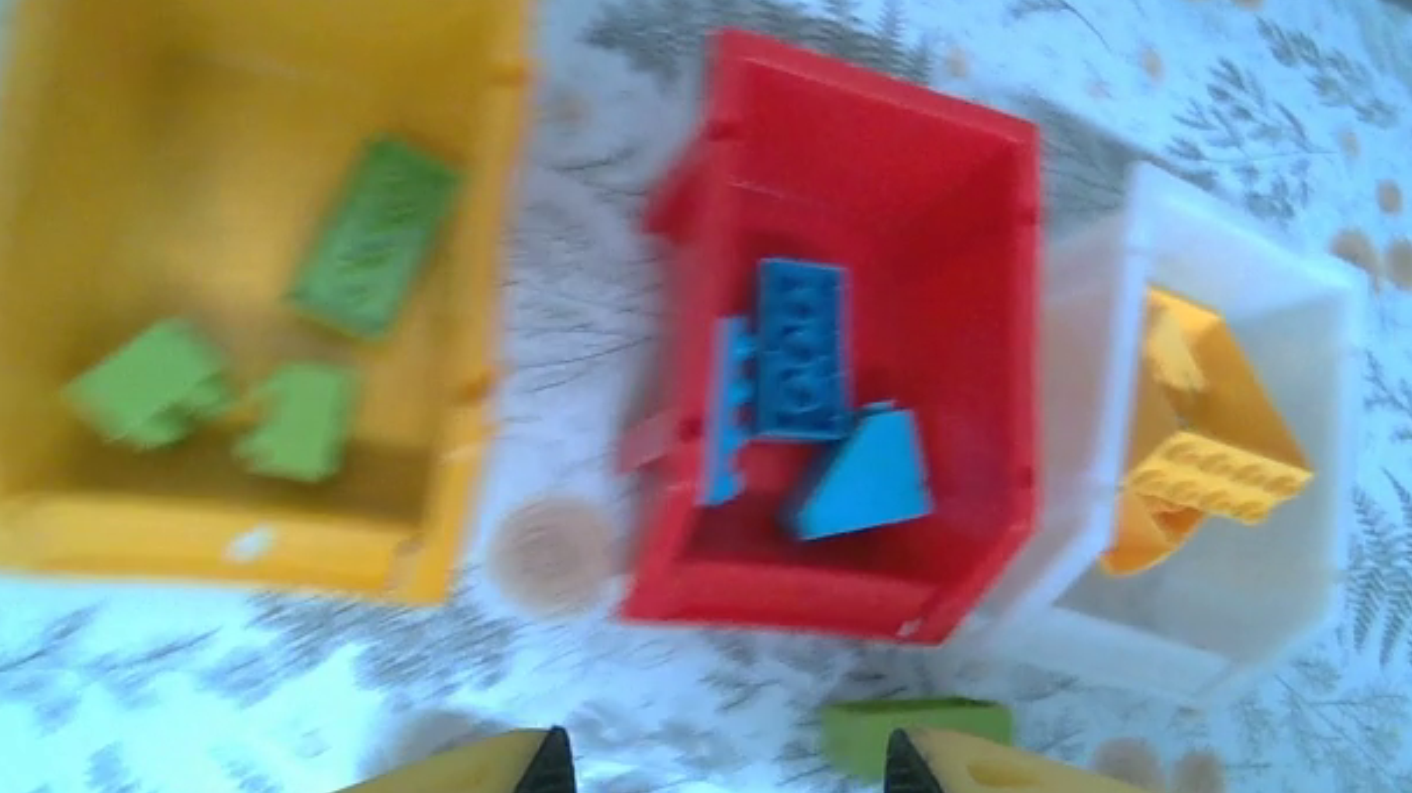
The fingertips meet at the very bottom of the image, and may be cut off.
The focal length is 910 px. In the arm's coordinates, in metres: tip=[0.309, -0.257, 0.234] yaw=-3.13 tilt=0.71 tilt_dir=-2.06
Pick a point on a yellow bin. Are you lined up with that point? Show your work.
Yellow bin: at (243, 545)
Spot straight below the gripper: (473, 648)
Gap right in the image ≈ -0.066 m
Gap up in the image ≈ 0.032 m
Image right, in the arm's axes = (cos(yaw), sin(yaw)) = (cos(-3.13), sin(-3.13)) = (-1.000, -0.012)
Image up, in the arm's axes = (-sin(yaw), cos(yaw)) = (0.012, -1.000)
Move = gap right × image right + gap up × image up = -0.066 × (-1.000, -0.012) + 0.032 × (0.012, -1.000) = (0.066, -0.031) m
New position = tip + move = (0.309, -0.257) + (0.066, -0.031) = (0.375, -0.288) m
Distance to move = √(0.066² + (-0.031)²) = 0.073 m
Lined up (within 0.02 m)? 0.073 ≥ 0.02, so no
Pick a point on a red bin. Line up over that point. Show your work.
Red bin: at (775, 582)
Spot straight below the gripper: (473, 648)
Gap right in the image ≈ 0.090 m
Gap up in the image ≈ 0.020 m
Image right, in the arm's axes = (cos(yaw), sin(yaw)) = (cos(-3.13), sin(-3.13)) = (-1.000, -0.012)
Image up, in the arm's axes = (-sin(yaw), cos(yaw)) = (0.012, -1.000)
Move = gap right × image right + gap up × image up = 0.090 × (-1.000, -0.012) + 0.020 × (0.012, -1.000) = (-0.090, -0.021) m
New position = tip + move = (0.309, -0.257) + (-0.090, -0.021) = (0.219, -0.278) m
Distance to move = √((-0.090)² + (-0.021)²) = 0.092 m
Lined up to begin with (within 0.02 m)? 0.092 ≥ 0.02, so no
